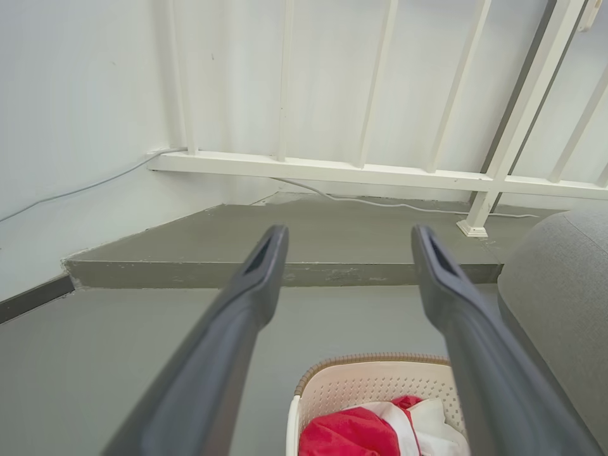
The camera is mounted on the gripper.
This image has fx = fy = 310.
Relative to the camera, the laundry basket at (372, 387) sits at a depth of 49.4 cm.
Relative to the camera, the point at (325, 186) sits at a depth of 100.5 cm.
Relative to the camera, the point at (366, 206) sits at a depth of 98.6 cm.
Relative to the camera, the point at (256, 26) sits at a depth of 72.9 cm.
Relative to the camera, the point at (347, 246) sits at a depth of 79.3 cm.
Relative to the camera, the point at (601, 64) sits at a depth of 76.0 cm.
